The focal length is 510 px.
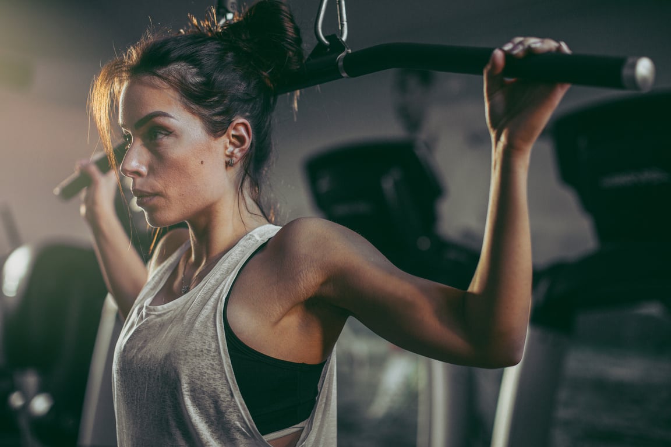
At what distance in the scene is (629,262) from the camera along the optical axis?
1.13 m

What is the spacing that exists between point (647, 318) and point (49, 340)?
354 cm

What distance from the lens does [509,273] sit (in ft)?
1.48

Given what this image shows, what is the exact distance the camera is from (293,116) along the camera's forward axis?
791 mm

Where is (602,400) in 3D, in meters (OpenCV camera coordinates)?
(1.51, 1.00, 2.90)

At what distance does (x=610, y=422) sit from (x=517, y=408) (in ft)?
6.04

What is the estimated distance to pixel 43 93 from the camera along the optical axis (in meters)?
1.04

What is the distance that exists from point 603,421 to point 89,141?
2804 millimetres

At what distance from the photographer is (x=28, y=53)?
1.12 meters

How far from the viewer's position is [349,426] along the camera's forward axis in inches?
111

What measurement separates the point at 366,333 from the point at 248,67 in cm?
284

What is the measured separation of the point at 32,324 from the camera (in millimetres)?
1580

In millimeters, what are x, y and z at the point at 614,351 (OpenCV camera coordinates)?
(1938, 887, 3561)

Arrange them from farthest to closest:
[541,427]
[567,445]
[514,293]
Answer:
[567,445], [541,427], [514,293]

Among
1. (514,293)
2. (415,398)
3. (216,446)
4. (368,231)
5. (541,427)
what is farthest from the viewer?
(415,398)

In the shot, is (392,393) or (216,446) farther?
(392,393)

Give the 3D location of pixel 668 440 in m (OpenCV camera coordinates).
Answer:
(1.49, 0.97, 2.30)

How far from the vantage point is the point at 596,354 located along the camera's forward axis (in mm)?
3588

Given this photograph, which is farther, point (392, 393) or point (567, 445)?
point (392, 393)

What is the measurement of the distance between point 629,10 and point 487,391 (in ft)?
5.44

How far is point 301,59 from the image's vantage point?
0.69 m

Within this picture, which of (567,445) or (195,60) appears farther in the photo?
(567,445)

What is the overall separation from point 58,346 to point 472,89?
8.25ft
